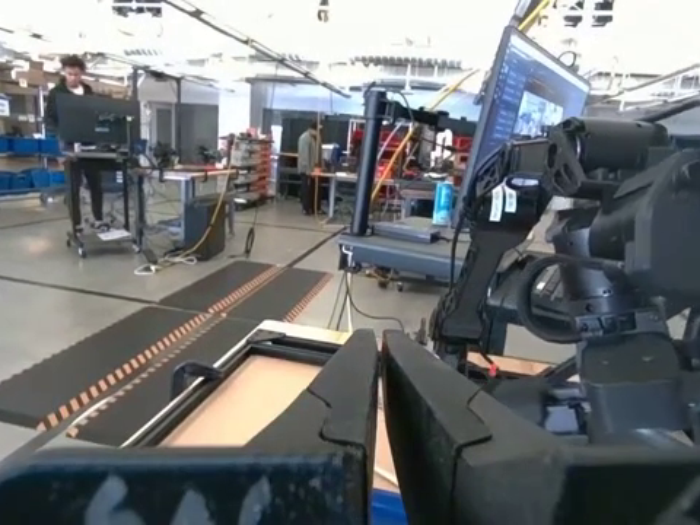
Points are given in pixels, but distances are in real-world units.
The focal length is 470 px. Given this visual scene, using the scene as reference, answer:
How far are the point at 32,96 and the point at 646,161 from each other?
22.920 feet

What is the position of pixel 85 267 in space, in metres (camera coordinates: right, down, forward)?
(-2.301, 0.044, 4.015)

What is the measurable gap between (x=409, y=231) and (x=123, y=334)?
221.0cm

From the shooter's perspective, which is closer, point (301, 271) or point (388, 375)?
point (388, 375)

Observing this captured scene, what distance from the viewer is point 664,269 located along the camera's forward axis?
10.01 inches

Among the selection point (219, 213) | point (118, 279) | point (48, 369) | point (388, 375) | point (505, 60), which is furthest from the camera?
point (219, 213)

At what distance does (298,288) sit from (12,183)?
4192 millimetres

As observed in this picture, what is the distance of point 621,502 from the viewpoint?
36mm

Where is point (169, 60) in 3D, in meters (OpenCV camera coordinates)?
(-2.191, -2.455, 5.663)

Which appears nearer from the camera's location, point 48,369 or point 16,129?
point 48,369

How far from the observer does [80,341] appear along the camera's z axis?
270.6 centimetres

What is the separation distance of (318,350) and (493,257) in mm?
405

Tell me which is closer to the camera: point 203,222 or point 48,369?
point 48,369

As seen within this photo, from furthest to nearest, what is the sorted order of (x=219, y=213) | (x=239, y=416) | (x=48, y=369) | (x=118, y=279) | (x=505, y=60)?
(x=219, y=213), (x=118, y=279), (x=48, y=369), (x=505, y=60), (x=239, y=416)

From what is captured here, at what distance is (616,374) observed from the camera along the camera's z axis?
290 mm

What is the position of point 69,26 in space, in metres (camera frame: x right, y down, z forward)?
(-3.309, -2.776, 5.435)

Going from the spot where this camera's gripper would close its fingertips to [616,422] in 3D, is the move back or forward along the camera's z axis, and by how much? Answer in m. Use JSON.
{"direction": "forward", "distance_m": 0.171}

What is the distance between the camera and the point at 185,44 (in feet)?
18.39

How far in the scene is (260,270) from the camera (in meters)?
4.31

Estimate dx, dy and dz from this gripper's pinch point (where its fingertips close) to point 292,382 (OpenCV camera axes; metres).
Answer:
(-0.105, 0.183, 0.685)

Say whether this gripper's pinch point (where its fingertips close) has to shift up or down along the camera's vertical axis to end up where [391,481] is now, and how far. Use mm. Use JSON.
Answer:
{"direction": "down", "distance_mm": 249}

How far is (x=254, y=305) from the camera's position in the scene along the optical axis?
348.0 cm

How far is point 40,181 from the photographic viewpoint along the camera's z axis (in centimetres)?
585.7

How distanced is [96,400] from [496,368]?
198.5 centimetres

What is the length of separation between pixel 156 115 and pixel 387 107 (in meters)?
5.32

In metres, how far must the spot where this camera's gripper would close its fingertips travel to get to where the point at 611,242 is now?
0.24

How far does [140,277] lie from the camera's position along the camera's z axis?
12.710 feet
